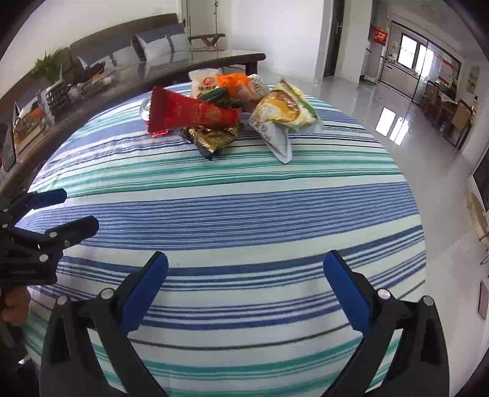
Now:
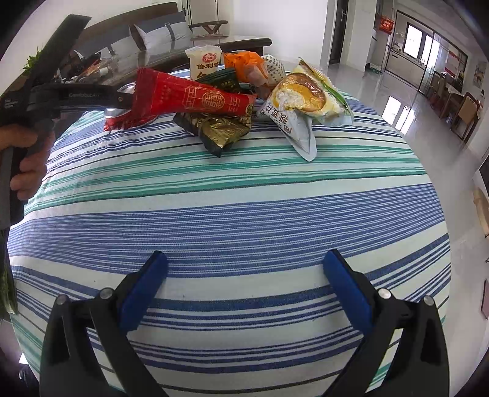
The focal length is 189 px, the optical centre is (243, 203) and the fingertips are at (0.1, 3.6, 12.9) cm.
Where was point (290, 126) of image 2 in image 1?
[270, 135]
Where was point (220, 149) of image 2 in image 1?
[211, 154]
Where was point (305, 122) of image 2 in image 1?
[283, 131]
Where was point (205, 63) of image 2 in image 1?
[204, 86]
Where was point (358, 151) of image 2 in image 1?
[332, 155]
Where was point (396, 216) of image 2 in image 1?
[364, 207]
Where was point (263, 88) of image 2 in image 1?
[250, 103]
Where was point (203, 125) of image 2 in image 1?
[197, 134]
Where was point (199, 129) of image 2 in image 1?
[194, 137]
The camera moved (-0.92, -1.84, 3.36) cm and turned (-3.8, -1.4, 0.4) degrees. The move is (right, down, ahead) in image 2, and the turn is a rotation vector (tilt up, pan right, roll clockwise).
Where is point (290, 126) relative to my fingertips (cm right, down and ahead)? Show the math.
Match in image 1: (270, 135)
Lens distortion: too large to triangulate
Depth ≈ 15.3 cm
Right of the camera ≈ 4.1 cm
Down from the camera ≈ -6.7 cm
Offset = (right, down, depth) − fingertips = (4.1, -6.7, 15.3) − (0.1, 3.6, 12.9) = (4.0, -10.3, 2.4) cm
Between the fingers? no
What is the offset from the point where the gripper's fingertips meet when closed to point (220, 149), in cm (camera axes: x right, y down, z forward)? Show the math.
Match in image 1: (211, 154)
Lens distortion: small
With the camera's turn undone = (211, 154) rotated by (3.8, 1.4, -0.4) degrees = (215, 141)
Disparity in y = 141 − 149 = -8 px, too small to triangulate
Depth ≈ 14.6 cm
Right of the camera = (x − centre x) × depth / focal length = (220 − 243) × 14.6 / 189 = -1.8 cm
Down from the camera = (y − centre y) × depth / focal length = (149 − 203) × 14.6 / 189 = -4.2 cm
Offset = (right, down, depth) − fingertips = (-1.8, -4.2, 14.6) − (0.1, 3.6, 12.9) = (-1.9, -7.8, 1.7) cm
Between the fingers? no
